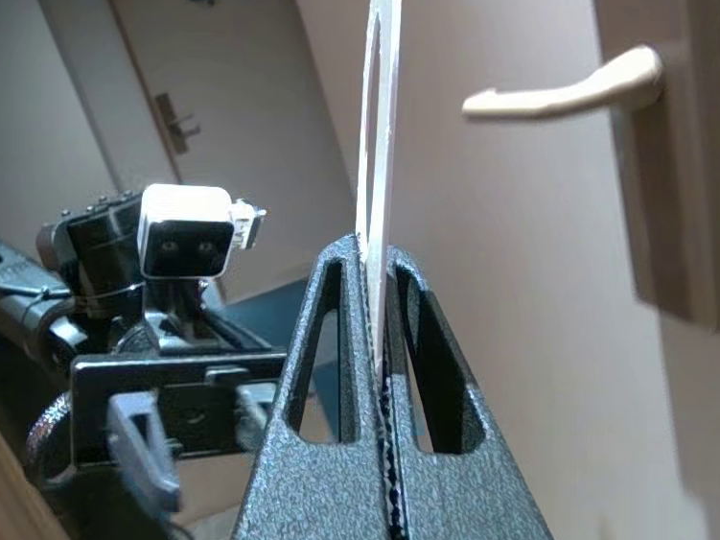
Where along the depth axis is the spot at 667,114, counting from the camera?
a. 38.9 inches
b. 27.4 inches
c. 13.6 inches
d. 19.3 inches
c. 13.6 inches
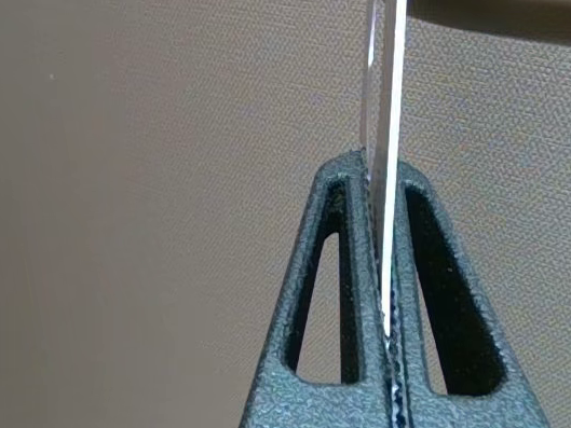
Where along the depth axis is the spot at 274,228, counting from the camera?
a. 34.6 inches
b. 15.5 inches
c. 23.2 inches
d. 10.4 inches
d. 10.4 inches
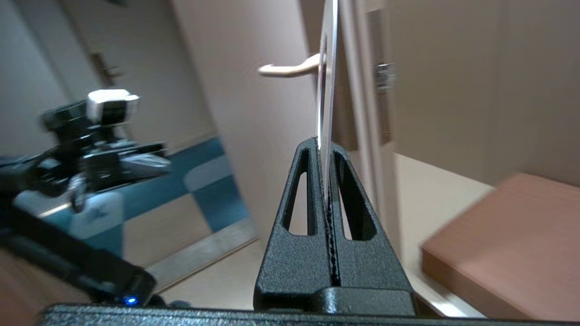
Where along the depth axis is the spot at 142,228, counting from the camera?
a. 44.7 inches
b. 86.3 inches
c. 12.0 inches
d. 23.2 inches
b. 86.3 inches
